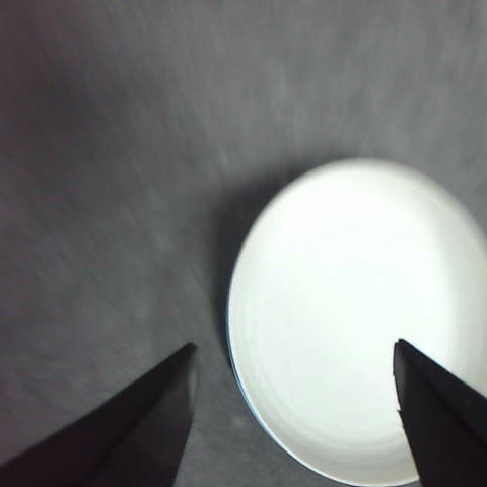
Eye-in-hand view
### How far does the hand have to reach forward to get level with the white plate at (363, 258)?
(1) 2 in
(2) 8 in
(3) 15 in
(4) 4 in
2

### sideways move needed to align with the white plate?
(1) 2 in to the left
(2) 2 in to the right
2

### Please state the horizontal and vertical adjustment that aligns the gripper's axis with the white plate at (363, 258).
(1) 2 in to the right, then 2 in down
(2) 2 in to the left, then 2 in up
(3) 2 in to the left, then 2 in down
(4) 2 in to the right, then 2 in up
1

